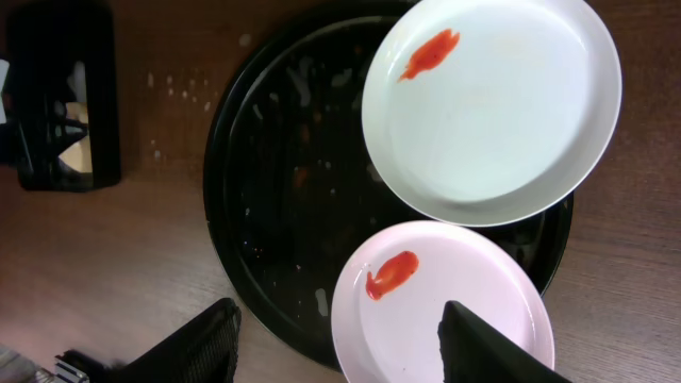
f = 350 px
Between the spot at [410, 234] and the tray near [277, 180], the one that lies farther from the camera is the tray near [277, 180].
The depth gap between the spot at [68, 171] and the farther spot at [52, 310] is 12 centimeters.
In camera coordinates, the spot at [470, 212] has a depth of 29 centimeters.
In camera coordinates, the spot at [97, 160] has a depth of 46 centimeters.
